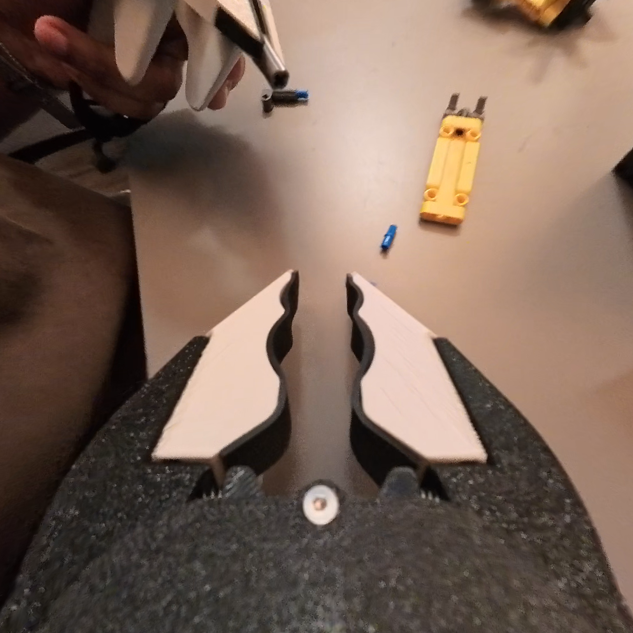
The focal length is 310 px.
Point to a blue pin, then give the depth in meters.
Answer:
(388, 238), 0.171 meters

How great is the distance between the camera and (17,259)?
0.170 meters

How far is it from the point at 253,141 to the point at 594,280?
21.9cm

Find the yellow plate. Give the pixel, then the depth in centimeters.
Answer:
(449,178), 17.9 centimeters

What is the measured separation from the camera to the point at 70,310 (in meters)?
0.178

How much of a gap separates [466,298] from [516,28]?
215 millimetres

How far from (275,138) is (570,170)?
184mm

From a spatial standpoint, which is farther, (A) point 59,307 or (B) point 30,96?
(B) point 30,96

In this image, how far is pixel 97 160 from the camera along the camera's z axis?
0.858 feet

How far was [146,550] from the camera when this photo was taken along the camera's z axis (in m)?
0.049

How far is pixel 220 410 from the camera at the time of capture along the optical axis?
0.074 m

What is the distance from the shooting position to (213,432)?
0.227ft

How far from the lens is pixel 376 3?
0.782 feet

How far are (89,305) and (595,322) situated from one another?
270 mm

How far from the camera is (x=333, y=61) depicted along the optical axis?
0.225 m

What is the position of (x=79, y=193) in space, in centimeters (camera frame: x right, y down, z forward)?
(-17.2, -9.0, 23.1)

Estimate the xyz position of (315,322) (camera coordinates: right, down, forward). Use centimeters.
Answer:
(0.0, 0.3, 16.9)

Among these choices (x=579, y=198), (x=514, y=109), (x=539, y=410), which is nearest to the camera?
(x=539, y=410)

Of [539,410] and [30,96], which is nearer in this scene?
[539,410]
